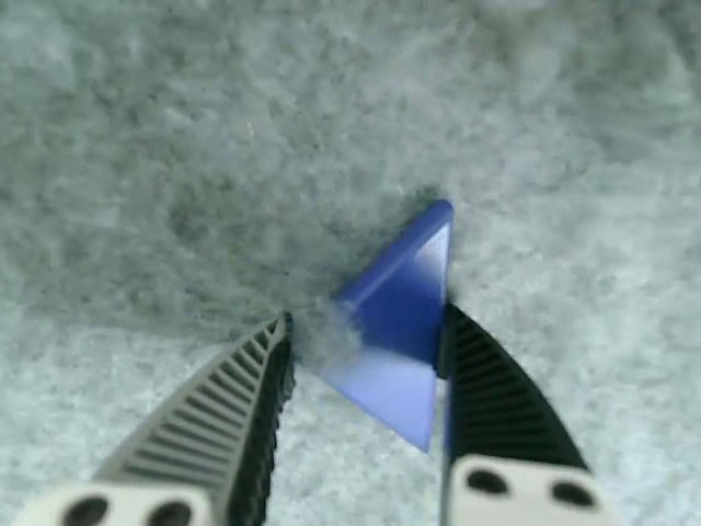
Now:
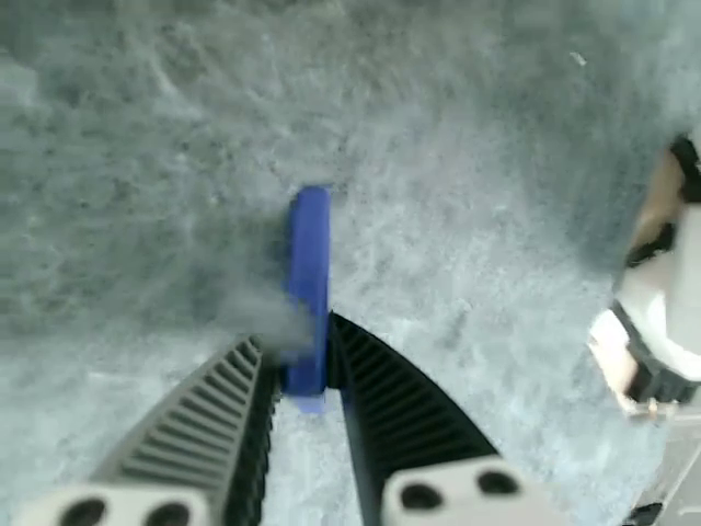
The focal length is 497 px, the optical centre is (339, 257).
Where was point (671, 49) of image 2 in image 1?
out of view
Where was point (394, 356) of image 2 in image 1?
on the gripper
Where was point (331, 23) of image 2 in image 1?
out of view
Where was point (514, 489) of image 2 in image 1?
on the gripper
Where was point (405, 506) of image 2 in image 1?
on the gripper
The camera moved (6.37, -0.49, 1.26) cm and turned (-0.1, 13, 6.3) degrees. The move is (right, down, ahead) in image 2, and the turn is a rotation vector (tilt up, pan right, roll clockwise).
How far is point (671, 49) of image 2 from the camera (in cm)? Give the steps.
In image 1: out of view, so can't triangulate
Depth by eye: about 14.5 cm
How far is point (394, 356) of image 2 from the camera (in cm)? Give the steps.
In image 1: it moves with the camera, so can't triangulate
Depth by eye: about 10.9 cm
